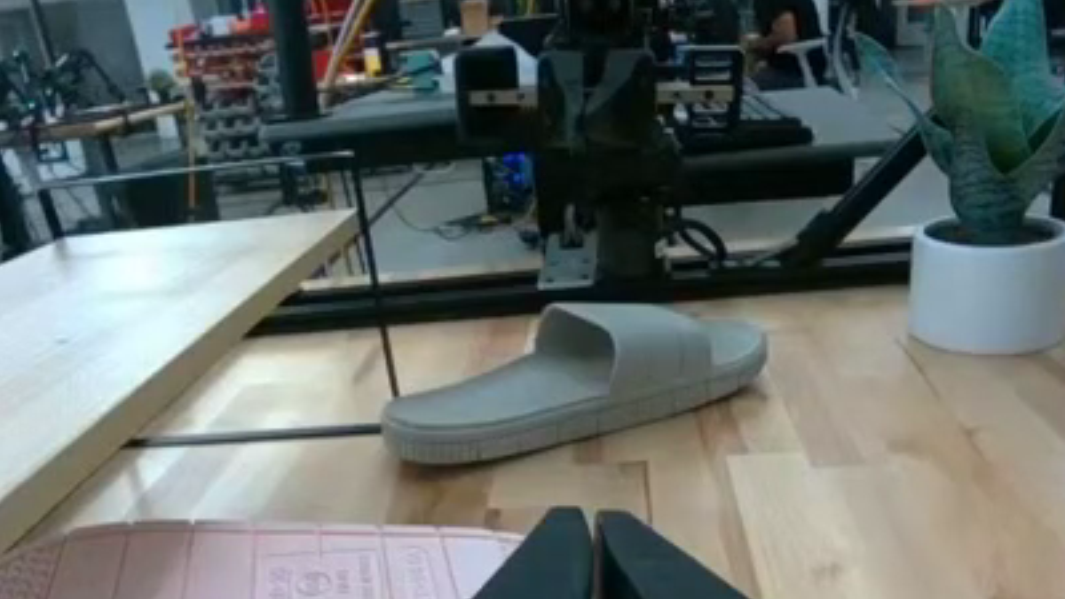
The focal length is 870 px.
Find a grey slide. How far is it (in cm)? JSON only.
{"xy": [629, 363], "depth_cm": 51.9}
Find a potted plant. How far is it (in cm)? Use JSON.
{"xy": [1015, 118], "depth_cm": 54.4}
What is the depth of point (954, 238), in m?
0.612
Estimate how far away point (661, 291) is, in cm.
74.9
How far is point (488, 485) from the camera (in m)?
0.489
